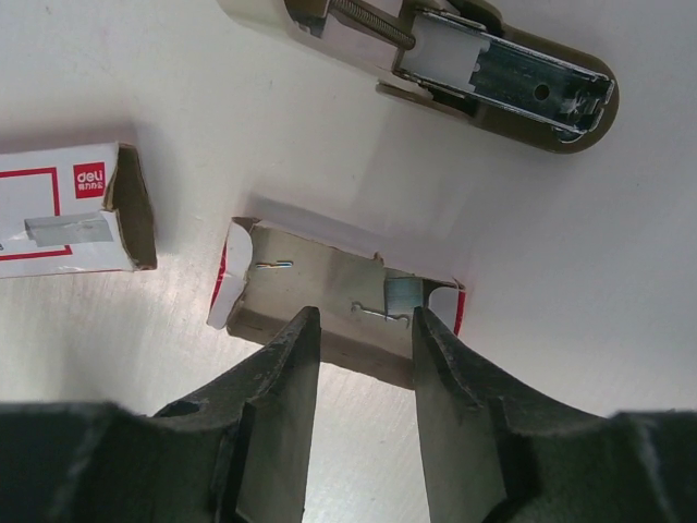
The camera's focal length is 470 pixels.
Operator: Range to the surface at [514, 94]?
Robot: 11.9 cm or so.
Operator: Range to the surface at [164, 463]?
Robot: 4.2 cm or so.
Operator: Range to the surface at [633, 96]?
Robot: 13.1 cm or so.
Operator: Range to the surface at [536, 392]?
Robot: 8.2 cm or so.
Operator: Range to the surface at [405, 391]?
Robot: 16.7 cm or so.
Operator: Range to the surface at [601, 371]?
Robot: 15.8 cm or so.
